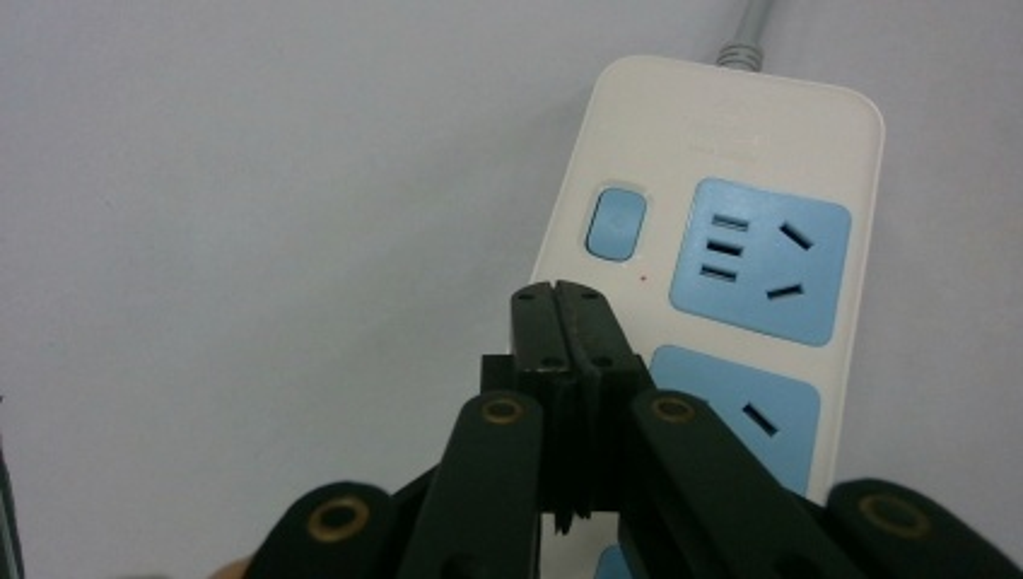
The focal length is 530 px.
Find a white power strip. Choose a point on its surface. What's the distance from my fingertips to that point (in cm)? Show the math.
Where the fingertips would meet: at (556, 324), depth ≈ 11.4 cm
White power strip: at (712, 218), depth ≈ 12.2 cm
Ahead = object depth − fingertip depth = 12.2 − 11.4 = 0.8 cm
Right of the fingertips ≈ 3.7 cm
Down from the fingertips ≈ -2.4 cm
Distance = √(ahead² + right² + down²) = √(0.8² + 3.7² + (-2.4)²) = 4.5 cm
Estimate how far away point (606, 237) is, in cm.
12.5
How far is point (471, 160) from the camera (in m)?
0.173
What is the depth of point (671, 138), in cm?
13.0
